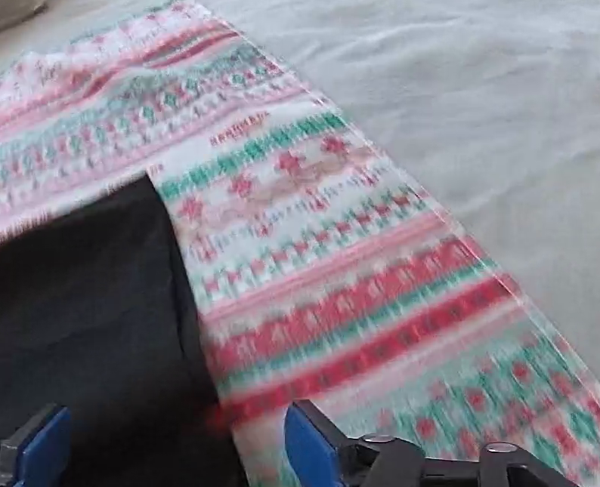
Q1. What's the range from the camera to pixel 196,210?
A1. 11.4 in.

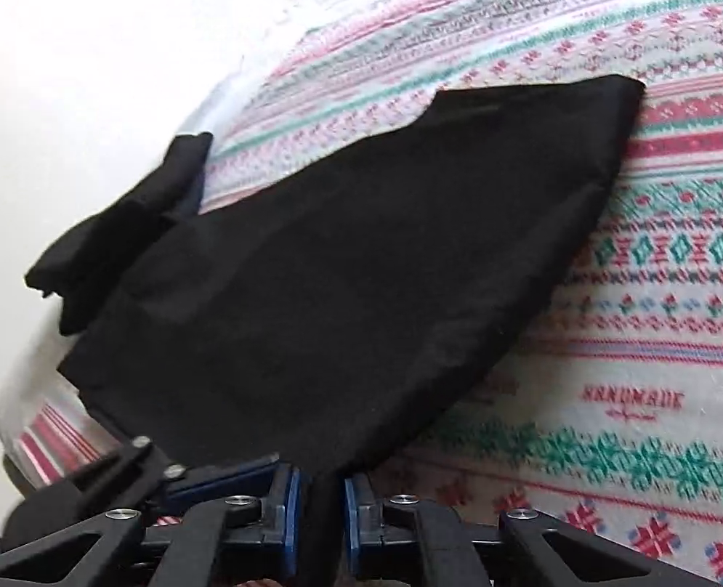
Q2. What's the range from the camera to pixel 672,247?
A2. 8.0 in.

